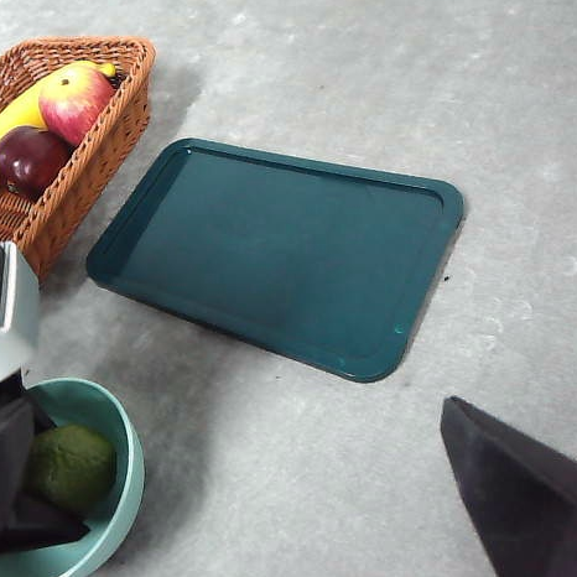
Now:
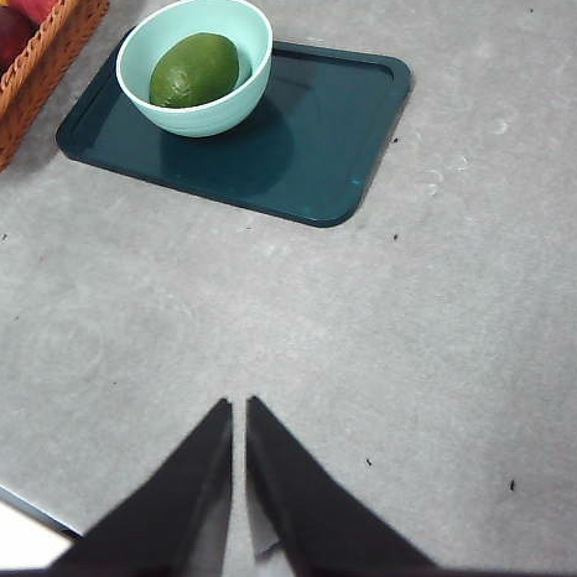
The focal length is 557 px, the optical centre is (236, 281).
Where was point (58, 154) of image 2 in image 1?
[88, 280]
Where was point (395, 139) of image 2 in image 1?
[446, 277]
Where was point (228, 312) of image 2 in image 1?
[250, 483]
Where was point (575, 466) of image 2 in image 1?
out of view
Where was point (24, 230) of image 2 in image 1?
[46, 366]
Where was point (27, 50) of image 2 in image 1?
[57, 181]
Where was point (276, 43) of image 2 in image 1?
[315, 163]
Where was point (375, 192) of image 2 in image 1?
[423, 342]
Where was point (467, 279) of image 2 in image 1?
hidden
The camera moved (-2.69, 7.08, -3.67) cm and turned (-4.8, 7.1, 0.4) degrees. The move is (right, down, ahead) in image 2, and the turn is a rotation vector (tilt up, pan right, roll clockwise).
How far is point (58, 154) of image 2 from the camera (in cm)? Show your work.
Same point in image 1: (88, 280)
Lens distortion: small
Without the rotation = (88, 280) rotated by (4.8, -7.1, -0.4) degrees = (10, 233)
Shift in y = 233 - 154 = 79 px
Pixels from centre = 233 - 281 = -48 px
Depth = (focal length × move down - pixels from centre × move ahead) / shift = (557 × 7.08 - (-48) × (-3.67)) / 79 = (3943.56 - 176.16) / 79 = 3767.4 / 79 = 47.7 cm
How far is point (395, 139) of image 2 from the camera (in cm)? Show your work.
Same point in image 1: (446, 277)
Lens distortion: small
Without the rotation = (446, 277) rotated by (4.8, -7.1, -0.4) degrees = (371, 230)
Shift in y = 230 - 139 = 91 px
Pixels from centre = 230 - 281 = -51 px
Depth = (focal length × move down - pixels from centre × move ahead) / shift = (557 × 7.08 - (-51) × (-3.67)) / 91 = (3943.56 - 187.17) / 91 = 3756.39 / 91 = 41.3 cm
